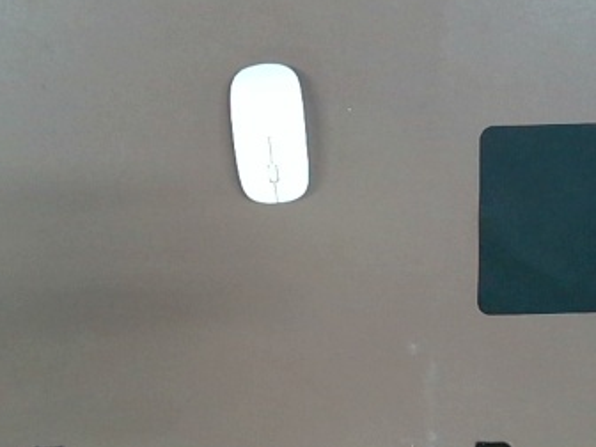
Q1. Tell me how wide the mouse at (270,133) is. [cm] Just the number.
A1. 5.8

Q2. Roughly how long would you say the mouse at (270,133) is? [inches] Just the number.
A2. 4.4

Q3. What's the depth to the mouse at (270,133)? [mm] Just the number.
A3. 549

